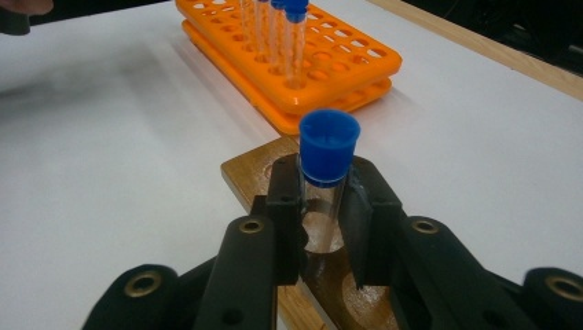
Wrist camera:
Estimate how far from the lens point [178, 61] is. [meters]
The camera is 0.339 m from point [178, 61].

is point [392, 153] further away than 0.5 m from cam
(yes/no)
No

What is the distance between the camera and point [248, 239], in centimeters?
Depth: 6.6 cm.

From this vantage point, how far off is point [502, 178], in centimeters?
Somewhere near 23.3 cm.

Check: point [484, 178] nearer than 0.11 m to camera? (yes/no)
No

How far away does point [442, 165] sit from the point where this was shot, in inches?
9.5 in from the camera.

